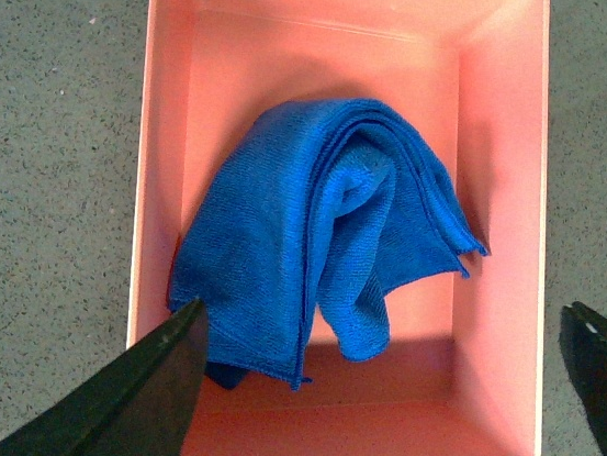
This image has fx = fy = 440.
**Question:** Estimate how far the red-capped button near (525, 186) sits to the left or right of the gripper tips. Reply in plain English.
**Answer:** I don't see a red-capped button.

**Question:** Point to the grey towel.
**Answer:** This photo doesn't show any grey towel.

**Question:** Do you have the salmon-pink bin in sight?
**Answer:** yep

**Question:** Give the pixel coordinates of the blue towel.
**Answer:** (318, 232)

